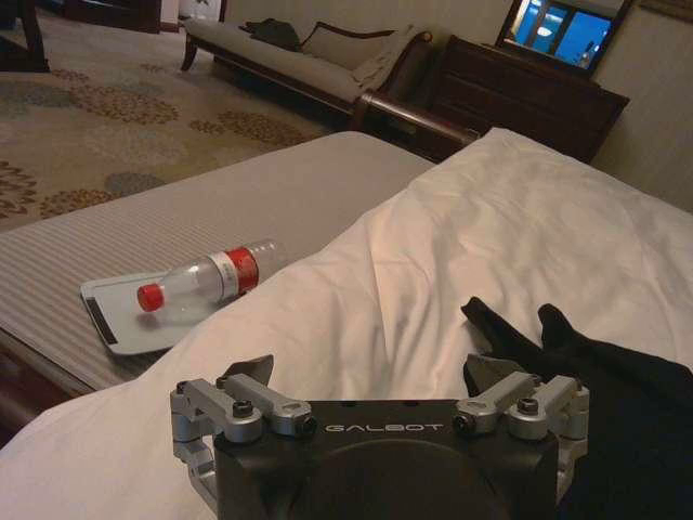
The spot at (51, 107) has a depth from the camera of 197.9cm.
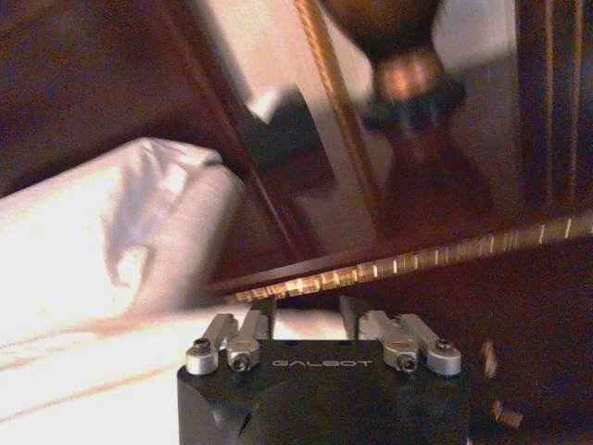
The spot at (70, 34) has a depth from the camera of 69.3cm.
